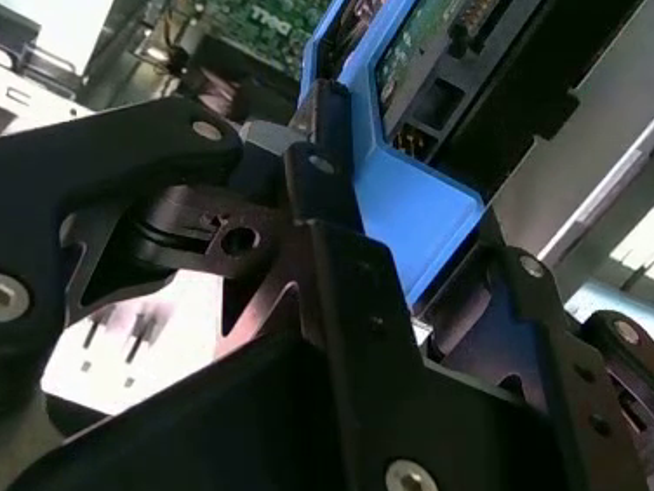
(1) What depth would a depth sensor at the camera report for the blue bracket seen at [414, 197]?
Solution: About 12.8cm.
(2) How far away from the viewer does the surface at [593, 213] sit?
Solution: Close to 32.7cm.
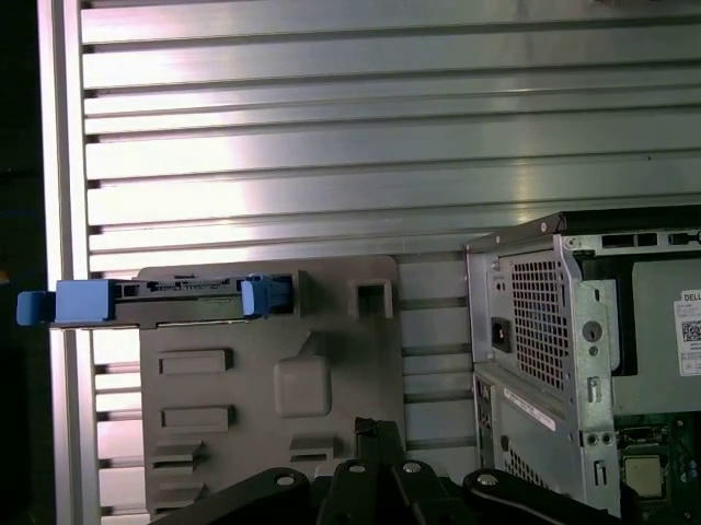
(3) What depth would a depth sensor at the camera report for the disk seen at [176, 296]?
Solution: About 21.4cm.
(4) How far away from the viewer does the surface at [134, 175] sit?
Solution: Close to 37.2cm.
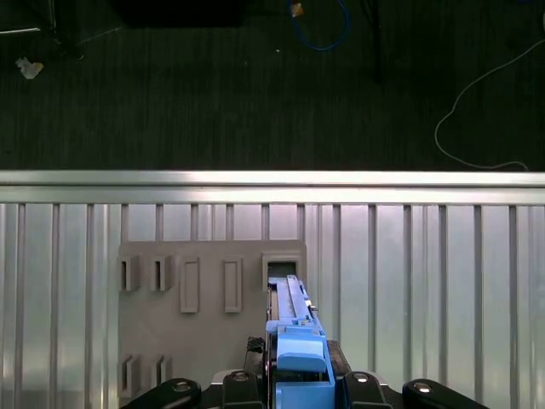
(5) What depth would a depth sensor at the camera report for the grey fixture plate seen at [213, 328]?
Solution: About 36.4cm.
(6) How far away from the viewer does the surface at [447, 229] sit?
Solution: Close to 37.8cm.
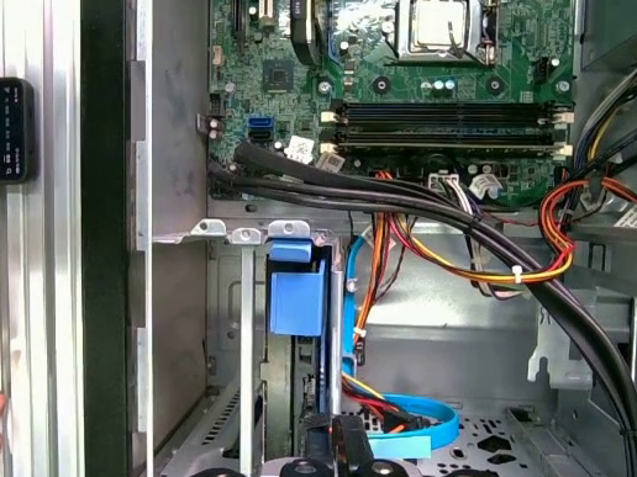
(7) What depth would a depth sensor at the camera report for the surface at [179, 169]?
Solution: About 29.6cm.
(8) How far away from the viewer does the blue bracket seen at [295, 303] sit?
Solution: Close to 20.2cm.
